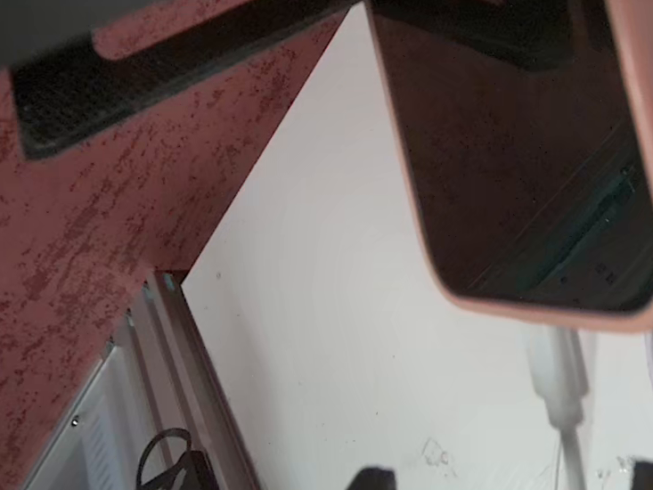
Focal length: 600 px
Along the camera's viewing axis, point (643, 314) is 7.1 centimeters out.
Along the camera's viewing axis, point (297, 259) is 47.6 centimeters out.
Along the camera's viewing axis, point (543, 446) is 27.1 centimeters out.
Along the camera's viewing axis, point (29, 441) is 73.4 centimeters out.
